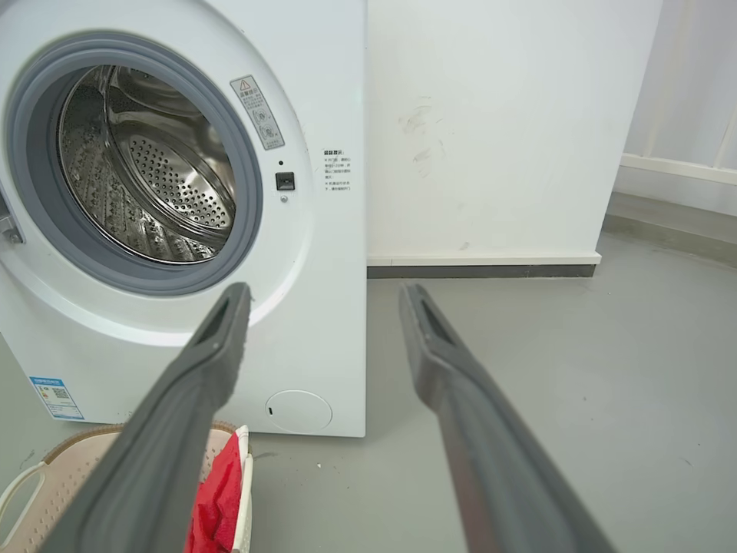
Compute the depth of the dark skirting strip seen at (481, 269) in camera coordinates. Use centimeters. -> 117.9
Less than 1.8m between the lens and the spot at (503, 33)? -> Yep
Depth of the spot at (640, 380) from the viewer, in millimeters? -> 845
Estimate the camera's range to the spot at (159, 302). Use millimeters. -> 541
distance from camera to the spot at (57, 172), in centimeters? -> 49.3
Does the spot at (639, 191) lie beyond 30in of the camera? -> Yep
